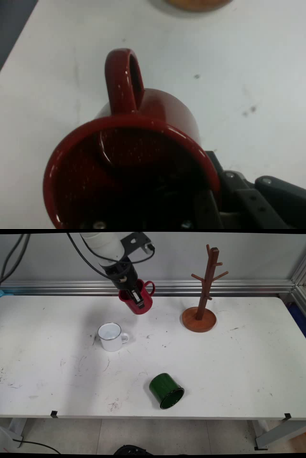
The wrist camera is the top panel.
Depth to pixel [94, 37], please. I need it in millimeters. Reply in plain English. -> Looking through the camera, pixel [94, 37] is about 380 millimeters away.
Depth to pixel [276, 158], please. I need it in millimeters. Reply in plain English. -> Looking through the camera, pixel [276, 158] is about 349 millimeters away.
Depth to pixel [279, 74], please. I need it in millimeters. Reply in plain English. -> Looking through the camera, pixel [279, 74] is about 360 millimeters away.
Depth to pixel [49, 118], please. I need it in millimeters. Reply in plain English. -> Looking through the camera, pixel [49, 118] is about 365 millimeters away.
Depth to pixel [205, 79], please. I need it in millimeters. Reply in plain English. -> Looking through the camera, pixel [205, 79] is about 363 millimeters away.
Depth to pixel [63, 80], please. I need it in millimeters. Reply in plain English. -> Looking through the camera, pixel [63, 80] is about 371 millimeters away.
